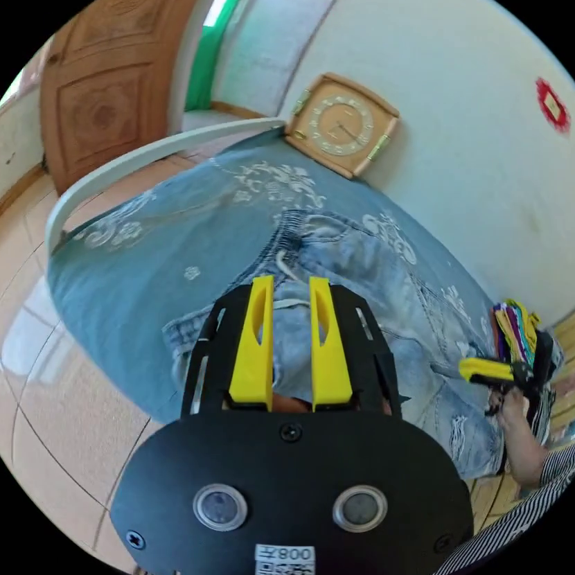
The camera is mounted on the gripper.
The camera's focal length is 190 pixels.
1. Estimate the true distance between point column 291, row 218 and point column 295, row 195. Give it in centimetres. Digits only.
17.1
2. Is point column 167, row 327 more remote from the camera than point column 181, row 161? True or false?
False.
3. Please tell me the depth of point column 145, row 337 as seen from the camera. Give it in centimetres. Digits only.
25.1
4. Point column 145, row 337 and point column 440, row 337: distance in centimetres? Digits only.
79.0
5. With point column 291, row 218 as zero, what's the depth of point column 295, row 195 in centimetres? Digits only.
11.7
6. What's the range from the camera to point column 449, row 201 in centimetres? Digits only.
74.8
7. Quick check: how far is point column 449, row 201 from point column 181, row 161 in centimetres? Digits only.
209.8
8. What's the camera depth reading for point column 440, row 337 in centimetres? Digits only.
52.1
